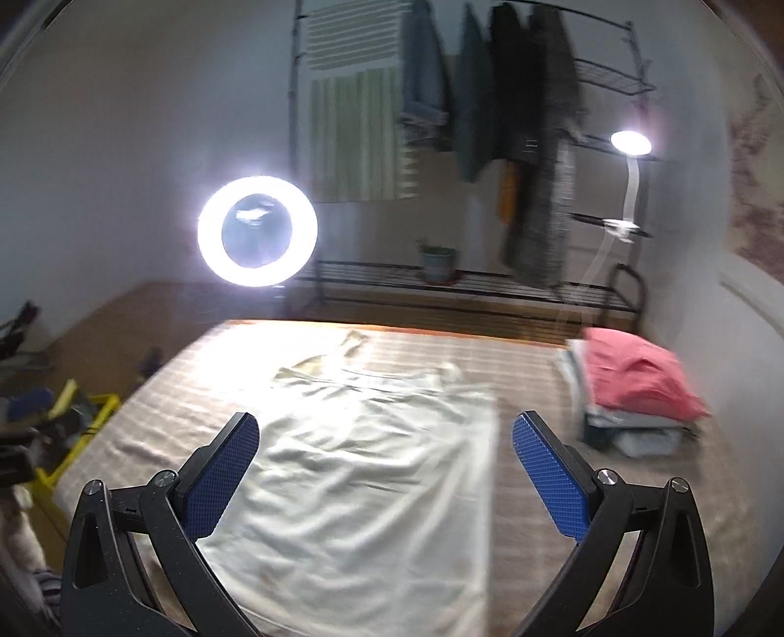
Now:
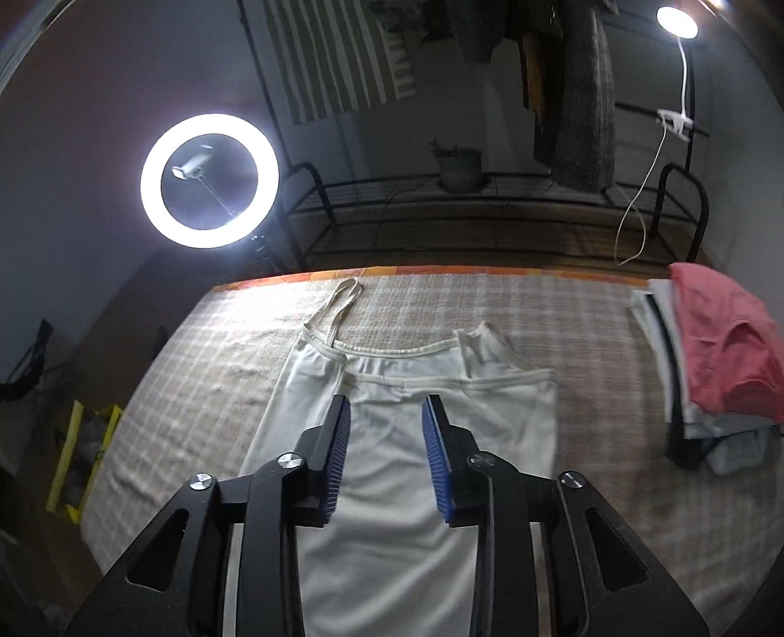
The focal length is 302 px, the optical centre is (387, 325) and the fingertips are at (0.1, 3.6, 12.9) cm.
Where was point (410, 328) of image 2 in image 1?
[398, 362]
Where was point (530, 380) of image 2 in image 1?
[479, 389]
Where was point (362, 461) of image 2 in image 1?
[367, 432]
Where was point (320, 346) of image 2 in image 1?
[334, 367]
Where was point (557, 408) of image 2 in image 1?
[496, 406]
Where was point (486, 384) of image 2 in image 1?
[449, 392]
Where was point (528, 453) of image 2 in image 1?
[476, 429]
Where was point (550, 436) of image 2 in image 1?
[490, 420]
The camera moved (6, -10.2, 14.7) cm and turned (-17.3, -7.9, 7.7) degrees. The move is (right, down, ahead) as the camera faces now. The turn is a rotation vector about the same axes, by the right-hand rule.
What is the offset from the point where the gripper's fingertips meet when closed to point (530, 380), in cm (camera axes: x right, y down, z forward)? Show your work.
Same point in image 1: (479, 389)
Lens distortion: small
With the camera's turn undone = (479, 389) rotated by (17.3, 7.9, -7.7) degrees = (528, 282)
Parallax in y = 282 - 380 = -98 px
Pixels from centre = 282 - 325 = -43 px
Depth = (focal length * move down - pixels from centre * move ahead) / parallax = (302 * (-10.2) - (-43) * 14.7) / (-98) = (-3080.4 - (-632.1)) / (-98) = -2448.3 / (-98) = 25.0 cm
Right of the camera ≈ 13.1 cm
Down from the camera ≈ 5.0 cm
Offset = (right, down, depth) - fingertips = (13.1, 5.0, 25.0) - (0.1, 3.6, 12.9) = (13.0, 1.4, 12.1) cm
Between the fingers? no
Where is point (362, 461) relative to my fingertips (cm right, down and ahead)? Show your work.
Same point in image 1: (367, 432)
Lens distortion: small
With the camera's turn undone = (367, 432) rotated by (17.3, 7.9, -7.7) degrees = (417, 336)
Parallax in y = 336 - 461 = -125 px
Pixels from centre = 336 - 325 = 11 px
Depth = (focal length * move down - pixels from centre * move ahead) / parallax = (302 * (-10.2) - 11 * 14.7) / (-125) = (-3080.4 - 161.7) / (-125) = -3242.1 / (-125) = 25.9 cm
Right of the camera ≈ -2.2 cm
Down from the camera ≈ 12.5 cm
Offset = (right, down, depth) - fingertips = (-2.2, 12.5, 25.9) - (0.1, 3.6, 12.9) = (-2.3, 8.9, 13.0) cm
Between the fingers? no
